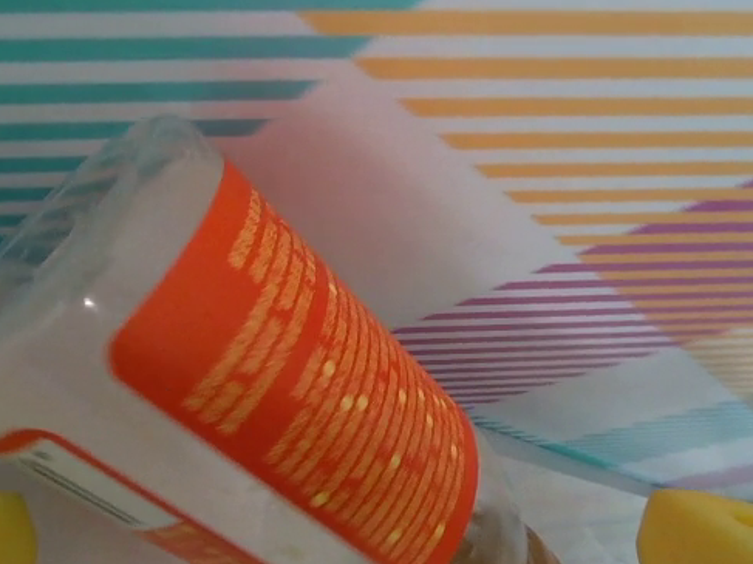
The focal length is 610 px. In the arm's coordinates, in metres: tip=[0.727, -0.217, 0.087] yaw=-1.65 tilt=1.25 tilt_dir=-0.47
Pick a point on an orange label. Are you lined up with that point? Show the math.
Orange label: at (308, 370)
Going straight down, the gripper lands at: (324, 526)
Error right in the image ≈ -0.018 m
Error up in the image ≈ 0.015 m
Image right, in the arm's axes = (cos(yaw), sin(yaw)) = (cos(-1.65), sin(-1.65)) = (-0.079, -0.997)
Image up, in the arm's axes = (-sin(yaw), cos(yaw)) = (0.997, -0.079)
Move = error right × image right + error up × image up = -0.018 × (-0.079, -0.997) + 0.015 × (0.997, -0.079) = (0.016, 0.017) m
Goal = tip + move = (0.727, -0.217) + (0.016, 0.017) = (0.743, -0.200) m
Length of the move = √(0.016² + 0.017²) = 0.023 m
Lined up (within 0.02 m)? 0.023 ≥ 0.02, so no
